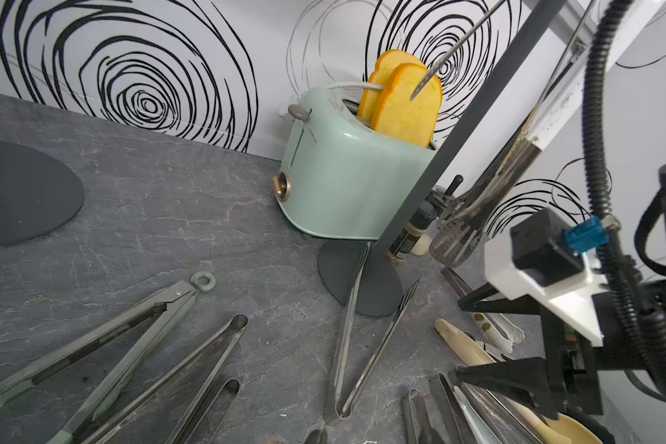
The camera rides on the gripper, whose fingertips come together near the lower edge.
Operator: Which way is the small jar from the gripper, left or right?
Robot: right
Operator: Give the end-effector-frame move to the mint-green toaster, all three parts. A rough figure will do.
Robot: 3 centimeters to the left, 0 centimeters up and 33 centimeters forward
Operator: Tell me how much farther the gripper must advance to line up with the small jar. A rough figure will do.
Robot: approx. 39 centimeters
